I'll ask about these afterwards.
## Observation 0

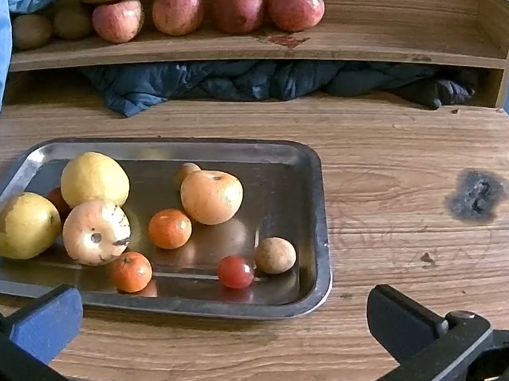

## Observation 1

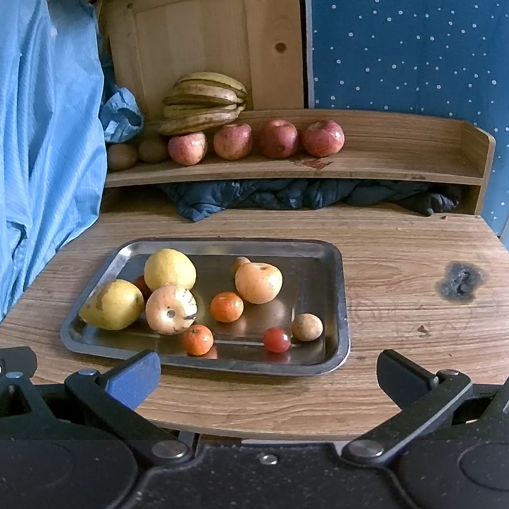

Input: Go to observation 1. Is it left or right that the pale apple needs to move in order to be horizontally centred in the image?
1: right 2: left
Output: 1: right
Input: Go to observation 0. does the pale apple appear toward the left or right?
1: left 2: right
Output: 1: left
